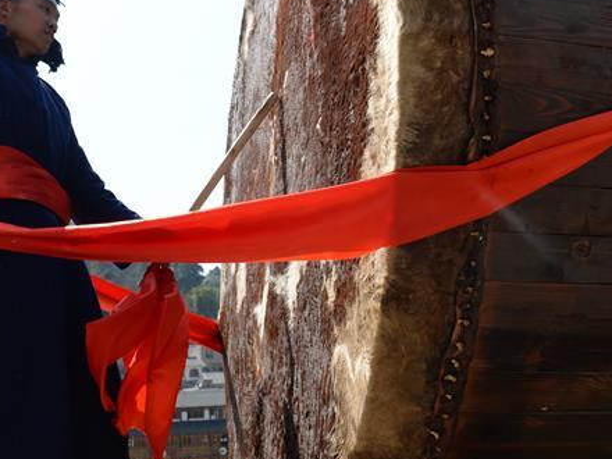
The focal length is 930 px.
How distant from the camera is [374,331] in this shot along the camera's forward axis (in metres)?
1.88

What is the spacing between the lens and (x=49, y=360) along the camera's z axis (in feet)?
8.05

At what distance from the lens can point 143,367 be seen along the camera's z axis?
8.18 feet

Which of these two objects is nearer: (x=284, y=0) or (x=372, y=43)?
(x=372, y=43)

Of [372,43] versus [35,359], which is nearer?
[372,43]

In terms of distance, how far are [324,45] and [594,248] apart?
2.92ft

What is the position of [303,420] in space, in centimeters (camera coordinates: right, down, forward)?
(0, 48, 237)

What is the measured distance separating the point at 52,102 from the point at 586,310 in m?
1.69

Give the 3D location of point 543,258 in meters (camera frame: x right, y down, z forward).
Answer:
(0.48, 0.06, 1.85)

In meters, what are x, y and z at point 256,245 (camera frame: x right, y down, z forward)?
(-0.10, 0.03, 2.01)

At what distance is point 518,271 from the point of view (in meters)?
1.84

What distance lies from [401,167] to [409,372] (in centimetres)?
42

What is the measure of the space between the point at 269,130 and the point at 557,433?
1.41m

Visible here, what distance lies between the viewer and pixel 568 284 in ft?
6.12

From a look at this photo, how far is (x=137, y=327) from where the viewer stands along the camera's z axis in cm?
251

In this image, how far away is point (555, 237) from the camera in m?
1.87

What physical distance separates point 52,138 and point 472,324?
1.42 meters

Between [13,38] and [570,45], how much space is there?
1672 mm

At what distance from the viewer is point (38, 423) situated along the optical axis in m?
2.39

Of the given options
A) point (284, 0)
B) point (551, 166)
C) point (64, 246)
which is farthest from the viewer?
point (284, 0)

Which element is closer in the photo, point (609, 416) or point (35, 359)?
point (609, 416)

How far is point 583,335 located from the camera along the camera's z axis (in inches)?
75.0

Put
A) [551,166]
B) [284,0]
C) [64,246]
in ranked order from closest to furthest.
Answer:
[551,166]
[64,246]
[284,0]
